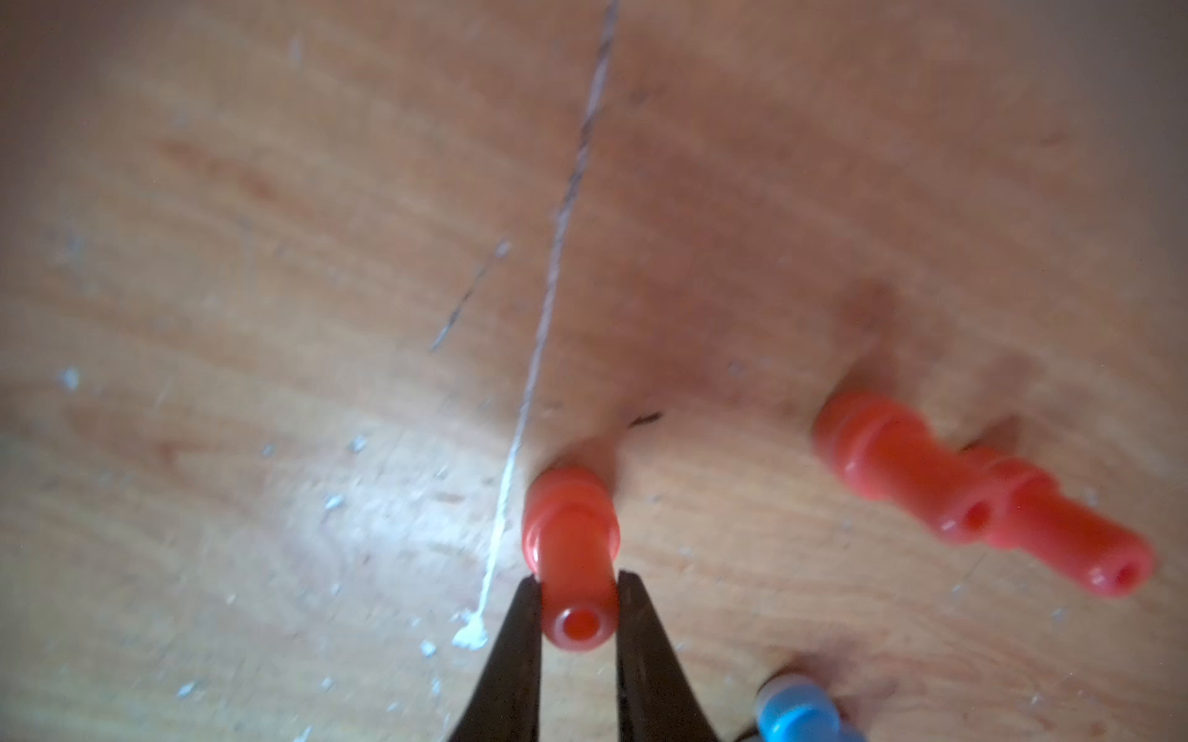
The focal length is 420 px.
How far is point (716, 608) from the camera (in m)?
0.139
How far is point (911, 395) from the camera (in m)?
0.126
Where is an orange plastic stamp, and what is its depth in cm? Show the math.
Pixel: (571, 521)
Endpoints: (568, 650), (573, 467)
Size in the image = sqrt((573 - 568)^2 + (650 - 467)^2) = 183 px
Physical size ≈ 4.1 cm
Distance from the camera = focal length * physical size / size in the image = 420 * 4.1 / 183 = 9.4 cm
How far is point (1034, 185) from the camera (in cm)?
11.2
